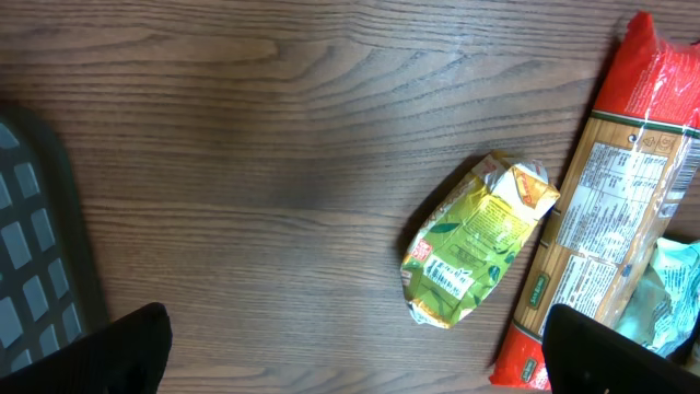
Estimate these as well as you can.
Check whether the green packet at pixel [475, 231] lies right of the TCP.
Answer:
yep
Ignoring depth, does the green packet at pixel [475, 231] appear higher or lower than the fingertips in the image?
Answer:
higher
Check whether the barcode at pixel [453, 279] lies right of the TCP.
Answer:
yep
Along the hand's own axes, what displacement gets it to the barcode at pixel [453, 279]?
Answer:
right: 7.5 centimetres / down: 9.7 centimetres / forward: 13.8 centimetres
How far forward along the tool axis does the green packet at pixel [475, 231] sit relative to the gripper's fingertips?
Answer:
13.9 centimetres
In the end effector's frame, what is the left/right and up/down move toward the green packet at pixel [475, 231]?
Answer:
right: 8.5 centimetres / down: 5.6 centimetres
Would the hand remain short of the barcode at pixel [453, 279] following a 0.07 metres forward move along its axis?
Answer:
yep
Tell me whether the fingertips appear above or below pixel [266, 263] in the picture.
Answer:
below
